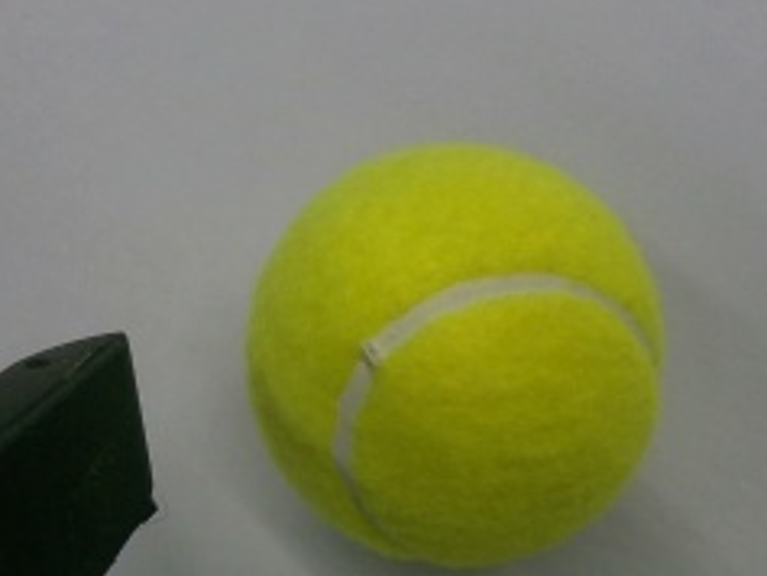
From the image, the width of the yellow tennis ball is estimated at 57 mm.
